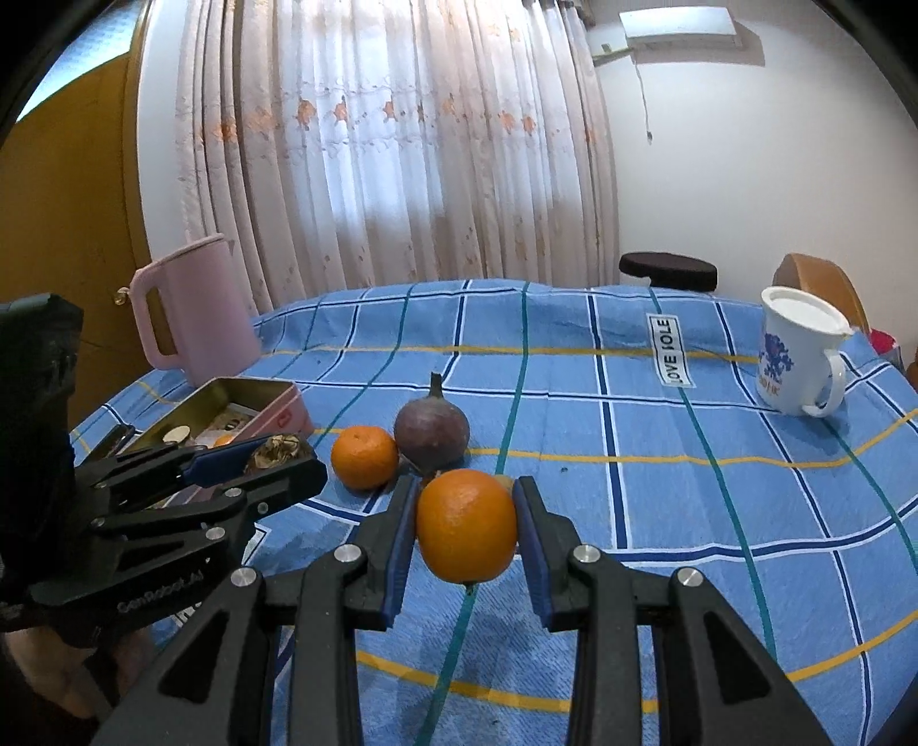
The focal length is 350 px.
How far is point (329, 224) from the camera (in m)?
1.017
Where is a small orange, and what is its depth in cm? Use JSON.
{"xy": [365, 451], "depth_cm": 21.7}
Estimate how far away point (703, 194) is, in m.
1.595
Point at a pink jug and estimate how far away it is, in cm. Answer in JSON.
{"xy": [212, 330], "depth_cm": 41.5}
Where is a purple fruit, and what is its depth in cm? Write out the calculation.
Location: (431, 428)
Endpoints: (397, 445), (458, 408)
Size in pixels = sqrt((458 - 397)**2 + (445 - 408)**2) = 71 px
Physical size ~ 4.7 cm
Depth = focal length * physical size / size in pixels = 350 * 4.7 / 71 = 23.2 cm
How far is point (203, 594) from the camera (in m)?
0.071
